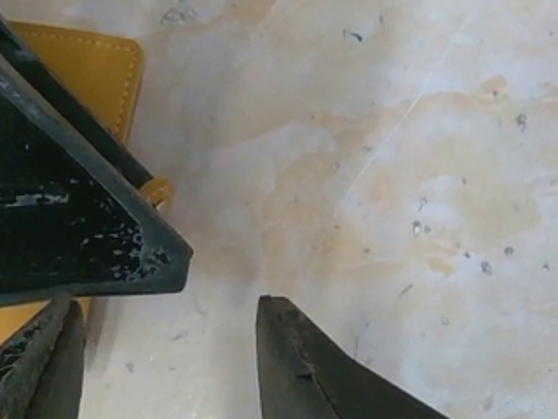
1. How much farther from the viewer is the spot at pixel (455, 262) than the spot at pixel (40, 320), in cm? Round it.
~9cm
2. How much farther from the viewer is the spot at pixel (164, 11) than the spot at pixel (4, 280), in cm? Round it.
~8cm
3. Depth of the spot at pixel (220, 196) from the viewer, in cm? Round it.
~23cm
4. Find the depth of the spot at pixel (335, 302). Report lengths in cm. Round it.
~22cm
